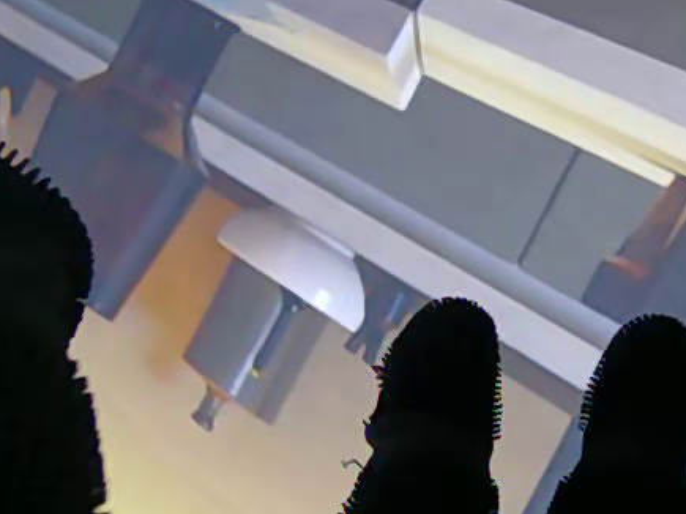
The depth of the surface at (120,325) is 75.5 cm.
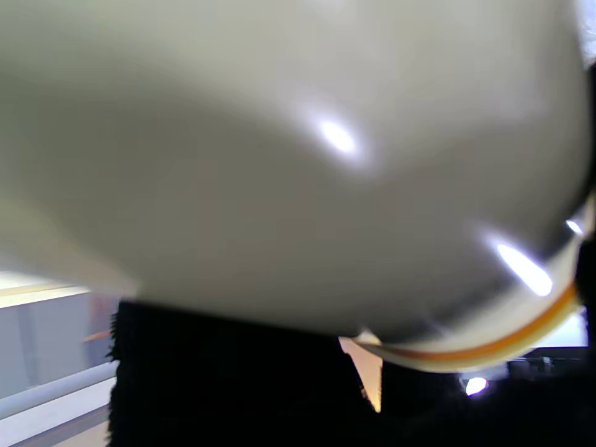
The depth of the surface at (25,374) is 36.1 cm.
